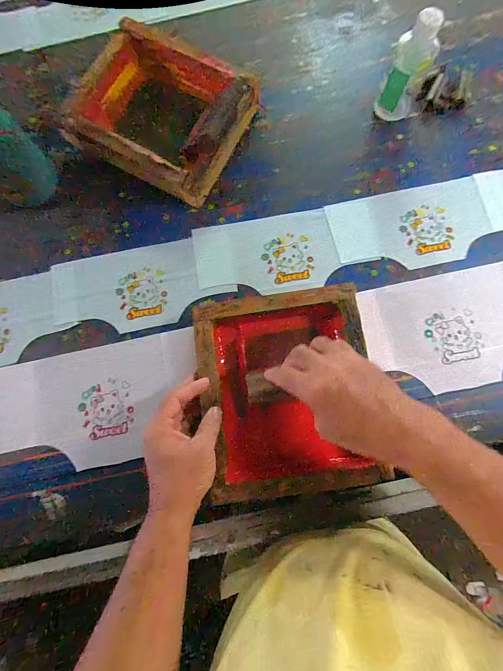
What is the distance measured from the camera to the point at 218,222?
0.491m

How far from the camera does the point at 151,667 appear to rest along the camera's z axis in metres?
0.272

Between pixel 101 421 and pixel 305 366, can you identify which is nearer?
pixel 305 366

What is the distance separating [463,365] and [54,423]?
605 millimetres

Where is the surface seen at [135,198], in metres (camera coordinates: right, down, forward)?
(-0.204, -0.239, 0.520)

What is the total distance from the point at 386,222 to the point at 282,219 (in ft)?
0.551

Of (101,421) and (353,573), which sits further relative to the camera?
(101,421)

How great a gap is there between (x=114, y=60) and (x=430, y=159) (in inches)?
22.42

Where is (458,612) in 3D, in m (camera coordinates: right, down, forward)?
(0.181, 0.243, 0.260)

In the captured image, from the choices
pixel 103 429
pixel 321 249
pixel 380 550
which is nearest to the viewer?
pixel 380 550

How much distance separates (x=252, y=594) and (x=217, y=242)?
0.460 metres

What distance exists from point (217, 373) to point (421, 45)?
554 mm

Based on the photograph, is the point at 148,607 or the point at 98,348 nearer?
the point at 148,607

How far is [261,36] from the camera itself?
0.588m

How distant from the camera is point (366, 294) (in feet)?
1.503

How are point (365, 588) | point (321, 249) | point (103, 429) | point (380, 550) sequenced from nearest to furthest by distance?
point (365, 588), point (380, 550), point (103, 429), point (321, 249)

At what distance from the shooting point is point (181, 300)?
465 millimetres

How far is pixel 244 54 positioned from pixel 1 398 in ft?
2.460

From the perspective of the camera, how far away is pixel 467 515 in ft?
0.866

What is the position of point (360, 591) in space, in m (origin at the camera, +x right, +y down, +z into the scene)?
(0.101, 0.237, 0.274)

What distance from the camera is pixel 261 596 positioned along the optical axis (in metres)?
0.306

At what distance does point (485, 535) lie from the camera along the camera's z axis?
26.3 cm

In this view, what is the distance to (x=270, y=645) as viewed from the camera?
25.7 centimetres
